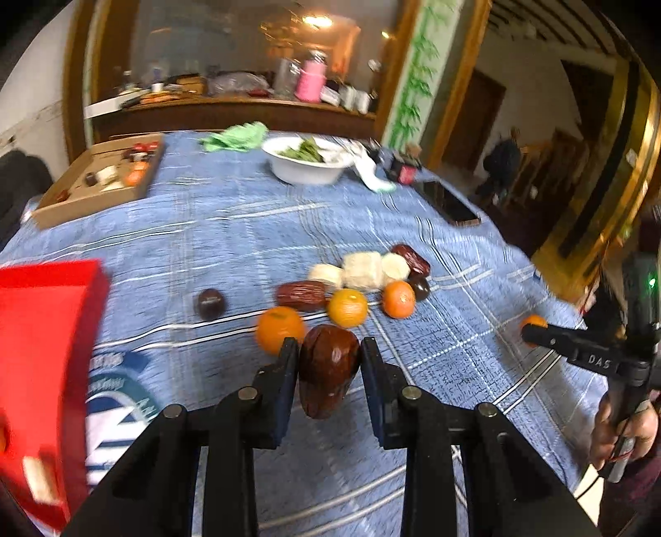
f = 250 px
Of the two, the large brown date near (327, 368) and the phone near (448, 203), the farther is the phone.
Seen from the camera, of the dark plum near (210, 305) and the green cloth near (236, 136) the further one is the green cloth.
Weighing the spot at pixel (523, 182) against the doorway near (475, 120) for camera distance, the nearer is the spot at pixel (523, 182).
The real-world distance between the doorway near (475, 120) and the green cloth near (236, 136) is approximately 492.6 centimeters.
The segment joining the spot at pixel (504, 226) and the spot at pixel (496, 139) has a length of 299.1 centimeters.
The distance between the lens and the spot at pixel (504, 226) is 215.6 centimeters.
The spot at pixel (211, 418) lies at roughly 6.6 centimeters from the camera.
